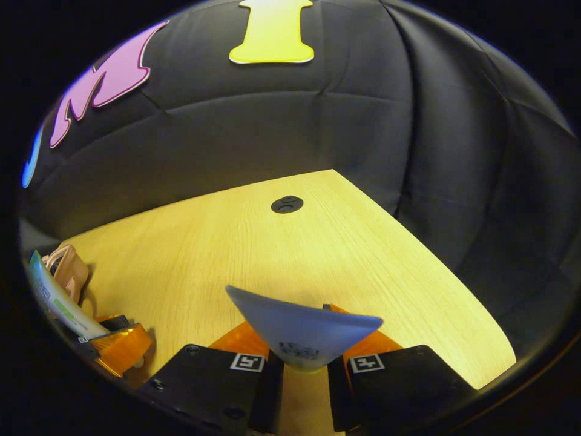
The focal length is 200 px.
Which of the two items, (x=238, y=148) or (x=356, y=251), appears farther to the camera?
(x=238, y=148)

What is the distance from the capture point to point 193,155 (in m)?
0.34

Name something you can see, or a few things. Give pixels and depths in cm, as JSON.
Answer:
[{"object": "wooden table", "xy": [278, 254], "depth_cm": 22.3}, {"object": "white tube", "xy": [302, 333], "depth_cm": 6.5}]

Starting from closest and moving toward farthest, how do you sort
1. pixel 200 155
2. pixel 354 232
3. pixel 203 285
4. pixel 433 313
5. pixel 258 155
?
pixel 433 313 → pixel 203 285 → pixel 354 232 → pixel 200 155 → pixel 258 155

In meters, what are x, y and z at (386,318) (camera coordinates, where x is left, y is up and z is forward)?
(-0.079, -0.096, 0.127)

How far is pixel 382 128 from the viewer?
0.39m

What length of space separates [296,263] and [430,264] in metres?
0.15

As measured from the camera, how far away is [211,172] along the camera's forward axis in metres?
0.38

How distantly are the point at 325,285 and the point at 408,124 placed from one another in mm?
499

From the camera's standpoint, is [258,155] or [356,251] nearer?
[356,251]

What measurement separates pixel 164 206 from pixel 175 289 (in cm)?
29.0

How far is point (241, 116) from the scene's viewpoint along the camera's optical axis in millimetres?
313

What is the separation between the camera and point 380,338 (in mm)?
82

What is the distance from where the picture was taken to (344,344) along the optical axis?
0.205 feet

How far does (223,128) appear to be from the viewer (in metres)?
0.32

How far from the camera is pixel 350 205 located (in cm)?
29.4

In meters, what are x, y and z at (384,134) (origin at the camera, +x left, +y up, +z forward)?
(-0.227, 0.237, 0.398)

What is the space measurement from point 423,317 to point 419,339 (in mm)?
24
